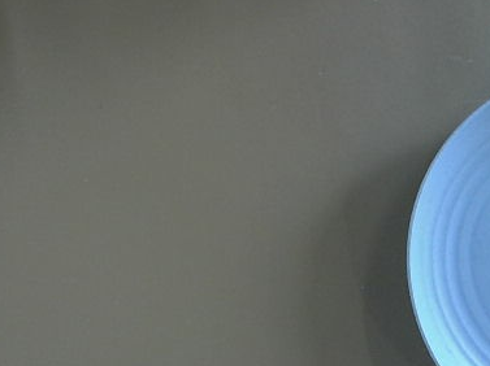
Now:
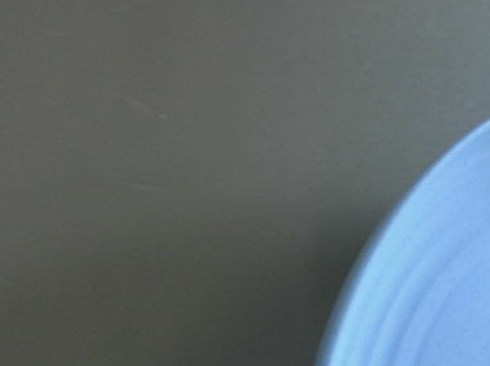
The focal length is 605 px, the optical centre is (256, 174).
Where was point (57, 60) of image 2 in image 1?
[395, 49]
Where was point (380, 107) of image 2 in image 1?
out of view
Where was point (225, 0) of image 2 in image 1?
out of view
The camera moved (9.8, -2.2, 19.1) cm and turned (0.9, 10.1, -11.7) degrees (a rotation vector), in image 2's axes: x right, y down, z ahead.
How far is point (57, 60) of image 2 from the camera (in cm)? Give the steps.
Match in image 1: (395, 49)
Lens distortion: small
Corrected for the turn = (395, 49) rotated by (-0.9, -10.1, 11.7) degrees = (307, 81)
Disparity in x = 307 - 57 = 250 px
Pixels from centre = 307 - 256 = 51 px
Depth = (focal length * move right - pixels from centre * move ahead) / disparity = (605 * 9.8 - 51 * 19.1) / 250 = (5929 - 974.1) / 250 = 4954.9 / 250 = 19.8 cm
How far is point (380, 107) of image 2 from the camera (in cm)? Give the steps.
Match in image 1: out of view, so can't triangulate
Estimated depth: about 21.9 cm
